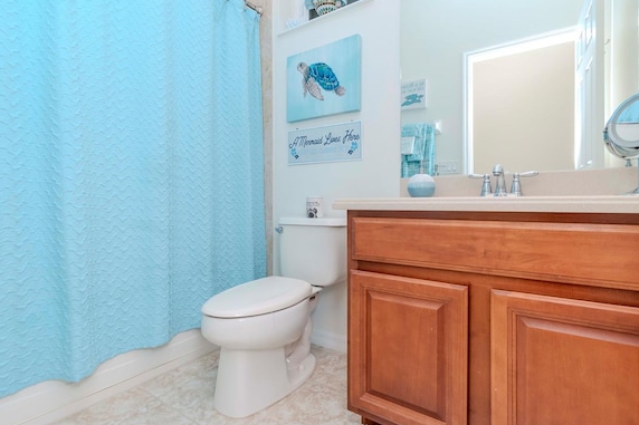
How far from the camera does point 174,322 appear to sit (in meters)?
1.50

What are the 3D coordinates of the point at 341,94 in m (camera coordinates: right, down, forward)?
(0.11, -0.60, 1.63)

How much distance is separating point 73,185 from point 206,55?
87 centimetres

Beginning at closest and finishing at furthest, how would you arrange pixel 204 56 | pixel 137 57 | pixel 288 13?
pixel 137 57
pixel 204 56
pixel 288 13

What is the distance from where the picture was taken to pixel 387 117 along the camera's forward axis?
151cm

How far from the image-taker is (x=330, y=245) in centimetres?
147

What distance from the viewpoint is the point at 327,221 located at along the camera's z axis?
4.78 feet

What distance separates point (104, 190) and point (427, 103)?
1.38 metres

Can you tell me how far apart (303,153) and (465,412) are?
4.52 ft

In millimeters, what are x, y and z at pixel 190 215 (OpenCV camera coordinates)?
(-603, 16, 1532)

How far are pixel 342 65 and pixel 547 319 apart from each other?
141 centimetres

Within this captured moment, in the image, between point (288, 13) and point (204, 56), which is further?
point (288, 13)

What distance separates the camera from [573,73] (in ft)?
3.81

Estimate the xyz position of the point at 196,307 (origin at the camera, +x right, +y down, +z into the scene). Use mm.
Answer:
(-593, 460, 1573)

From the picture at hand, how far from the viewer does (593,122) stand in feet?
3.65

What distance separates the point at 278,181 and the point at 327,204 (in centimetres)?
38

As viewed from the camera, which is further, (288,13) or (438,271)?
(288,13)

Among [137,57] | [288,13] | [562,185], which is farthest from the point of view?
[288,13]

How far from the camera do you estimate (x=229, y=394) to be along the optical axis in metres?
1.18

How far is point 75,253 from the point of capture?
114cm

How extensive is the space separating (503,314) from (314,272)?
88 cm

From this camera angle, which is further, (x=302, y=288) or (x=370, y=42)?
(x=370, y=42)

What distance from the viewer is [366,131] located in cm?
157
